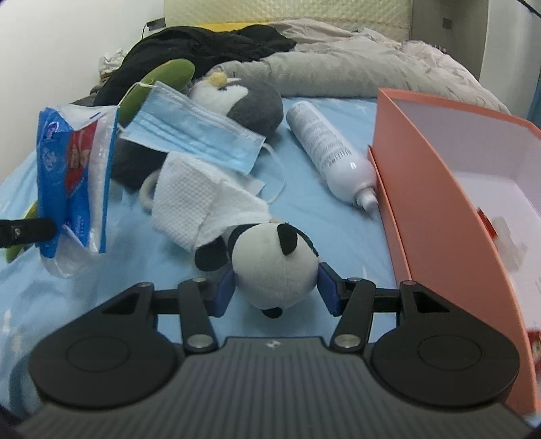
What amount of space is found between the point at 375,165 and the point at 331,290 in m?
0.223

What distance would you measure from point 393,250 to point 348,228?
0.055 meters

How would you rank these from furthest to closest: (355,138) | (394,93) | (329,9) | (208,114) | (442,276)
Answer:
(329,9), (355,138), (208,114), (394,93), (442,276)

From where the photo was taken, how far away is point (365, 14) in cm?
125.5

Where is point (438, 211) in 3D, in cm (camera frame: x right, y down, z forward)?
(10.6, 0.1, 13.9)

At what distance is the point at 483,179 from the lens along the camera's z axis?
0.302 meters

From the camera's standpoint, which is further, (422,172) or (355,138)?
(355,138)

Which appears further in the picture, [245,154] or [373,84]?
[373,84]

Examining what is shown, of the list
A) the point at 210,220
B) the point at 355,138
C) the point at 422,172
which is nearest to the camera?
the point at 422,172

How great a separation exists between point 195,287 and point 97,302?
0.196 m

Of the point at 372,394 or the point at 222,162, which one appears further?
the point at 222,162

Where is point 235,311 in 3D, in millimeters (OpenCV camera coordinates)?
(-33, 85, 194)

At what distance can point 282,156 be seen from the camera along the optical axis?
0.358 meters

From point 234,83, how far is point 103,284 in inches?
12.50

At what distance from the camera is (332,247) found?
0.788ft

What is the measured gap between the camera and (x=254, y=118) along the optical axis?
32.4cm

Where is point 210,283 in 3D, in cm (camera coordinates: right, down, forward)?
(-2.7, 3.0, 9.7)

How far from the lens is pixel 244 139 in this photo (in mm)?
311

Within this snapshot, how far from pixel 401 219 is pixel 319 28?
94.6 centimetres

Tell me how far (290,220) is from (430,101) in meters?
0.241

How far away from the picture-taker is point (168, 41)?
469 millimetres

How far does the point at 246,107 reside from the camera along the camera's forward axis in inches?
12.51

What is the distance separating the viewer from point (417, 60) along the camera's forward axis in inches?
26.94
